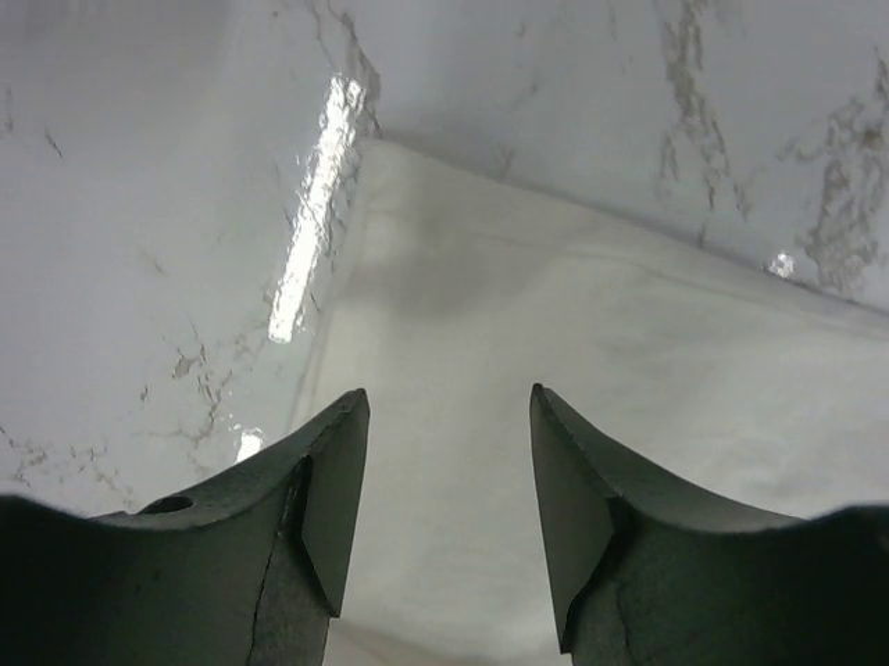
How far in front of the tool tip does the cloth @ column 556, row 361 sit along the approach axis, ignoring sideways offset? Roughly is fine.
roughly 4 cm

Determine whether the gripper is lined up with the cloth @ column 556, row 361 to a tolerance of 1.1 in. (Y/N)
N

